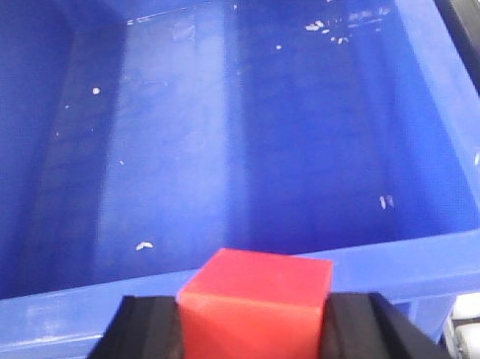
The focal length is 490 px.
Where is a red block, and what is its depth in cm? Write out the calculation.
Location: (252, 308)
Opposite edges: (184, 335), (317, 349)
Apparent size = sqrt((317 - 184)^2 + (349 - 335)^2) = 134 px
Physical size: about 2.9 cm
Distance from the camera = focal length * physical size / apparent size = 490 * 2.9 / 134 = 10.6 cm
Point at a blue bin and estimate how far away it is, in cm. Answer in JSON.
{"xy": [135, 123], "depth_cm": 48.5}
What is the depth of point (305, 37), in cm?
50.7
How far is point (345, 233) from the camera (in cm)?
36.7
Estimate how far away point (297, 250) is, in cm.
36.8
